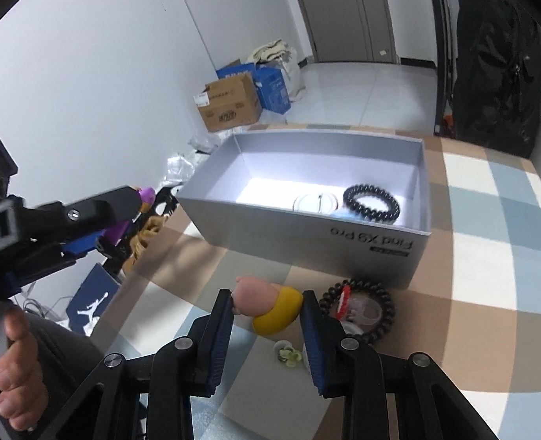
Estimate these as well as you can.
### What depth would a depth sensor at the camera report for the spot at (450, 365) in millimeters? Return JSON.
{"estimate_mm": 99}

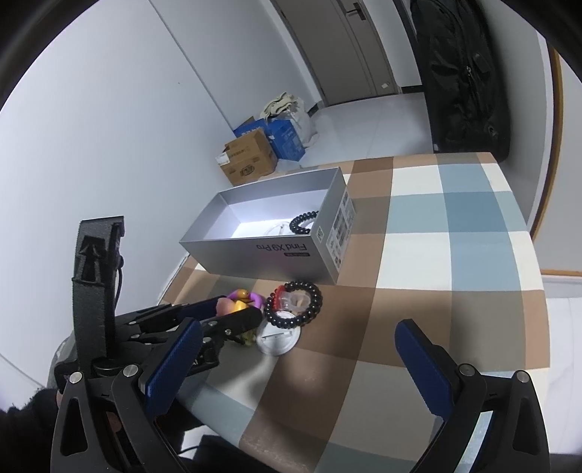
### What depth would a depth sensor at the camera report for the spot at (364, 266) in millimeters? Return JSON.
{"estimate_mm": 197}

